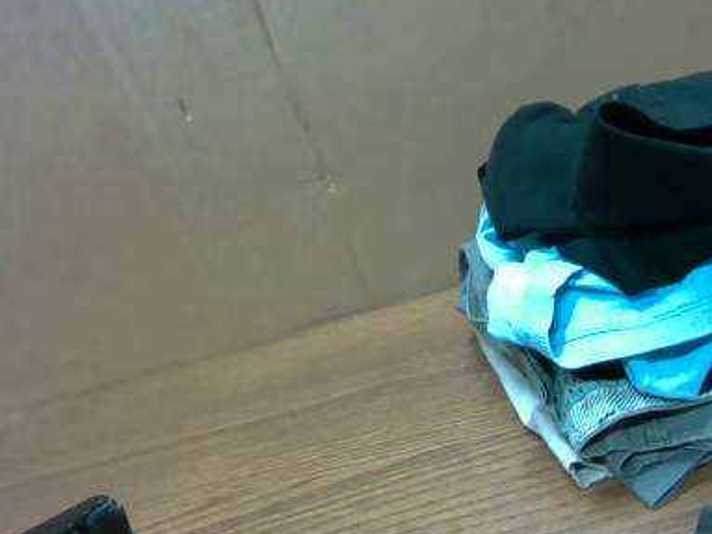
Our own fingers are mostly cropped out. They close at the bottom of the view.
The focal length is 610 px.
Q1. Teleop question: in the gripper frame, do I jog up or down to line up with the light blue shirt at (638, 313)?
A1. Move the gripper down.

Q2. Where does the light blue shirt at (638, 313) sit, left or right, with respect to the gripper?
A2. Right!

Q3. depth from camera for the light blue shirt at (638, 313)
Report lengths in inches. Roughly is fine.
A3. Looks like 12 inches.

